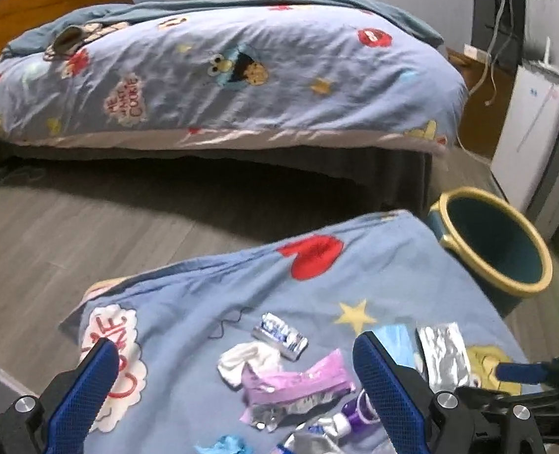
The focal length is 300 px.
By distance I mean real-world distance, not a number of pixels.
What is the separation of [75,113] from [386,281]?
0.98m

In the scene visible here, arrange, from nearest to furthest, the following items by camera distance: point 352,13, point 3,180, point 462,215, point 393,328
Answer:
point 393,328, point 462,215, point 352,13, point 3,180

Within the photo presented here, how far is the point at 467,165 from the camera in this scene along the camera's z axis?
1.25m

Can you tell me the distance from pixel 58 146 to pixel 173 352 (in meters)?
0.97

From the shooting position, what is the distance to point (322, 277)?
378 millimetres

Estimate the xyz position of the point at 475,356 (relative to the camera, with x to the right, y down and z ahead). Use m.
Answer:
(0.250, 0.148, 0.293)

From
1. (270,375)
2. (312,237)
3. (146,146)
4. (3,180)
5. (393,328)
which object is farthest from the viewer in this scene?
(3,180)

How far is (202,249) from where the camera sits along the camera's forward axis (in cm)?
72.6

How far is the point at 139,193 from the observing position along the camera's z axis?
89.2cm

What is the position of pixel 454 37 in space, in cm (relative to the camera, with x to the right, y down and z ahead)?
(173.3, -182.3, 212.1)

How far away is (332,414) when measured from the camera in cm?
24.9

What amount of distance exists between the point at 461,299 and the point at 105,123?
0.94m

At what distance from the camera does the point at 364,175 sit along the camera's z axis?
69.7 cm

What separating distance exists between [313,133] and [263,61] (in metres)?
0.21

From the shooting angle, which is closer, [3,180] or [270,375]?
[270,375]

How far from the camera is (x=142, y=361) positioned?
26.5 cm

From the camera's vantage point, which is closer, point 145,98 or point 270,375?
point 270,375

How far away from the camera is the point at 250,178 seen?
96.0 cm

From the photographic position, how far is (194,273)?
1.164 ft

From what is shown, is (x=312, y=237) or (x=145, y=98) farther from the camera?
(x=145, y=98)

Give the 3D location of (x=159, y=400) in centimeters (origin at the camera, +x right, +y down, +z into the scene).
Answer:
(-11.0, 16.4, 23.7)

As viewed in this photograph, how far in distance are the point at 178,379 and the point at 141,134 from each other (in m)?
0.69

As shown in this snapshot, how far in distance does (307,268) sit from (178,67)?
60.4 centimetres
